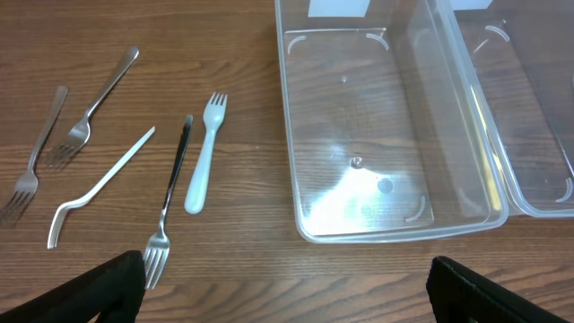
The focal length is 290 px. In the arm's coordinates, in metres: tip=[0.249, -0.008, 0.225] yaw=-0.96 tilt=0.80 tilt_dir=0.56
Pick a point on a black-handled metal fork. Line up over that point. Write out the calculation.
Black-handled metal fork: pixel (158, 242)
Spot straight below the gripper: (274, 266)
Gap right in the image ≈ -0.127 m
Gap up in the image ≈ 0.023 m
Image right, in the arm's axes = (cos(yaw), sin(yaw)) = (cos(-0.96), sin(-0.96)) = (0.574, -0.819)
Image up, in the arm's axes = (-sin(yaw), cos(yaw)) = (0.819, 0.574)
Move = gap right × image right + gap up × image up = -0.127 × (0.574, -0.819) + 0.023 × (0.819, 0.574) = (-0.054, 0.117) m
Goal = tip + move = (0.249, -0.008) + (-0.054, 0.117) = (0.195, 0.109) m
Distance to move = √((-0.054)² + 0.117²) = 0.129 m
Already lined up (within 0.02 m)? 0.129 ≥ 0.02, so no
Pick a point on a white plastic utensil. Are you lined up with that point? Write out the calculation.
White plastic utensil: pixel (213, 113)
Spot straight below the gripper: (274, 266)
Gap right in the image ≈ -0.080 m
Gap up in the image ≈ 0.178 m
Image right, in the arm's axes = (cos(yaw), sin(yaw)) = (cos(-0.96), sin(-0.96)) = (0.574, -0.819)
Image up, in the arm's axes = (-sin(yaw), cos(yaw)) = (0.819, 0.574)
Move = gap right × image right + gap up × image up = -0.080 × (0.574, -0.819) + 0.178 × (0.819, 0.574) = (0.100, 0.168) m
Goal = tip + move = (0.249, -0.008) + (0.100, 0.168) = (0.349, 0.160) m
Distance to move = √(0.100² + 0.168²) = 0.196 m
Lined up (within 0.02 m)? 0.196 ≥ 0.02, so no
